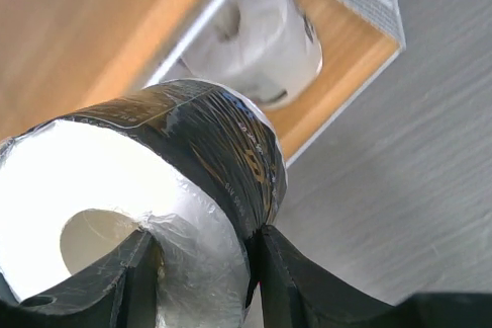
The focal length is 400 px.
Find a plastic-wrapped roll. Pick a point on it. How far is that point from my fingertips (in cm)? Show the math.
Where the fingertips would meet: pixel (211, 235), depth ~ 14.9 cm
Plastic-wrapped roll: pixel (178, 158), depth ~ 10.9 cm
Ahead = object depth - fingertip depth = 10.9 - 14.9 = -4.0 cm
Right of the fingertips ~ -0.8 cm
Down from the fingertips ~ -2.6 cm
Straight-line distance = sqrt(ahead**2 + right**2 + down**2) = sqrt((-4.0)**2 + (-0.8)**2 + (-2.6)**2) = 4.8 cm
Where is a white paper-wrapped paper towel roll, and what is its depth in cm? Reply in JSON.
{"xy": [259, 47], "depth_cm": 33.0}
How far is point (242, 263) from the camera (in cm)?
11.8
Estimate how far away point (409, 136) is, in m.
0.38
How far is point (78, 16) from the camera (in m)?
0.26
